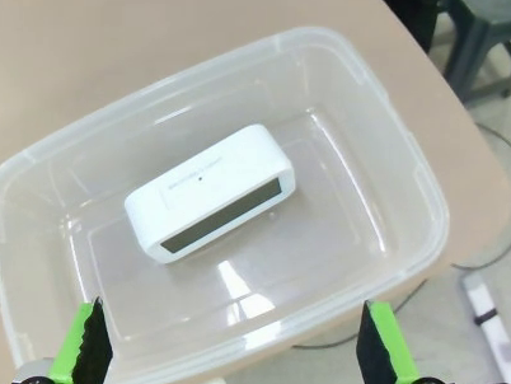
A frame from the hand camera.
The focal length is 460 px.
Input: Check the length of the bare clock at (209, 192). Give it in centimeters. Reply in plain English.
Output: The longest side of the bare clock at (209, 192) is approximately 13.2 centimeters.
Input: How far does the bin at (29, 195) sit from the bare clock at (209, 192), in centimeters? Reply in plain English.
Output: The actual distance between the bare clock at (209, 192) and the bin at (29, 195) is close to 16.8 centimeters.
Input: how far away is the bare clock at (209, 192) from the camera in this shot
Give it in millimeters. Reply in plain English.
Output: In camera coordinates, the bare clock at (209, 192) has a depth of 352 millimeters.
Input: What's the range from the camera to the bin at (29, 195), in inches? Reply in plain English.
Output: In this image, the depth of the bin at (29, 195) is roughly 15.7 inches.
